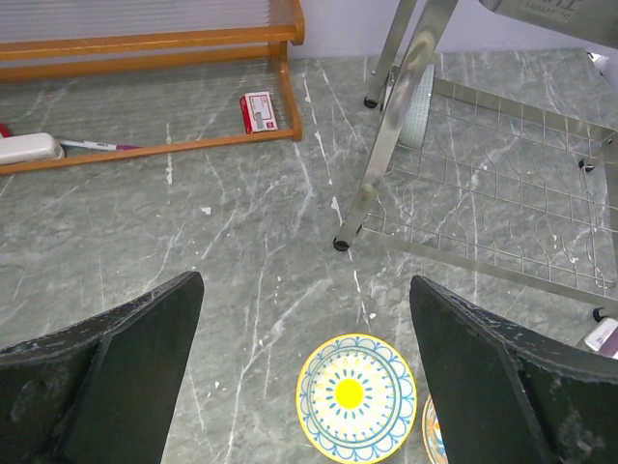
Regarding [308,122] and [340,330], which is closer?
[340,330]

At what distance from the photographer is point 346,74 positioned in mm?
646

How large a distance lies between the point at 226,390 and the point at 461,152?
0.497 meters

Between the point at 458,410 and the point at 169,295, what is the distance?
89 millimetres

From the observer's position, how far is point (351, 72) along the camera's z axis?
649 millimetres

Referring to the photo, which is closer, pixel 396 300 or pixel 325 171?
pixel 396 300

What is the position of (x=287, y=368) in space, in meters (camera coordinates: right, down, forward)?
(-0.025, 0.159, 0.447)

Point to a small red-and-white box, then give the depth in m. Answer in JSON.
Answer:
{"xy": [259, 110], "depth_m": 0.558}

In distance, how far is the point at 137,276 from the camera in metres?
0.465

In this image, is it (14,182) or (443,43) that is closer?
(14,182)

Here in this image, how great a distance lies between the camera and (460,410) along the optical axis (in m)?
0.102

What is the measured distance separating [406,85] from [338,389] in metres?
0.320

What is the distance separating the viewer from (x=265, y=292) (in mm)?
479

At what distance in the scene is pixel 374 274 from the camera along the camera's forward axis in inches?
20.02

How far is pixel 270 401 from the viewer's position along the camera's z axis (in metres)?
0.430

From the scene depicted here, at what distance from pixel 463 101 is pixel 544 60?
0.923 feet

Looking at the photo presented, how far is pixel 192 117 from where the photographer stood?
567 mm

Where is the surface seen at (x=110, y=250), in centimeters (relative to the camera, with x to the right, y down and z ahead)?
(-24.9, 2.0, 47.3)
